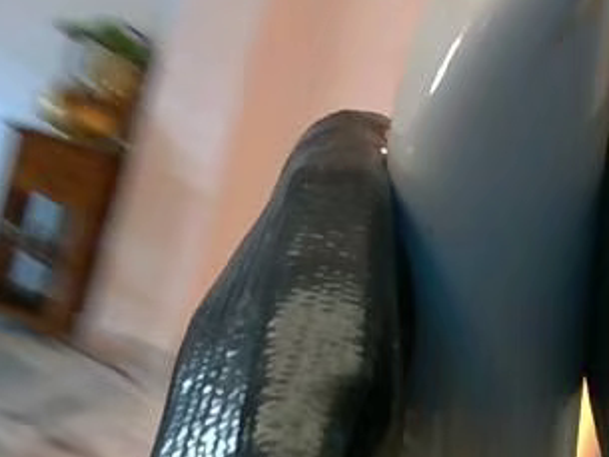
Say how far the point at (568, 138) is from the point at (406, 248). In cm, please. A rough figure will do. A straight line from the point at (568, 138) to the point at (406, 248) would be 2 cm long.
Let me check the distance from the point at (588, 264) to the point at (424, 188). In cm, please. A rough figure will do. In the real scene, the point at (588, 264) and the point at (424, 188) are separated by 2 cm, point to point.
what is distance of the point at (230, 282) to the camera
In cm, please. A rough figure will do. From where the picture was taken, the point at (230, 282) is about 7 cm away.
At what distance from the camera does the point at (362, 204) appear (cm)? A rough figure will do. In this image, the depth of the point at (362, 204) is roughly 7 cm.
Depth estimate for the point at (568, 138), please. In cm, please. A rough figure will do. The point at (568, 138) has a depth from the camera of 7 cm.
Let me know whether the point at (424, 188) is farther from the camera than 10 cm. No
How far is the point at (588, 264) from me, looking through this camera (cm)? A rough figure will do. From the lens, the point at (588, 264) is about 7 cm away.
Report the depth value at the point at (406, 248). In cm, please. A rough figure will do. The estimated depth of the point at (406, 248) from the camera is 7 cm.
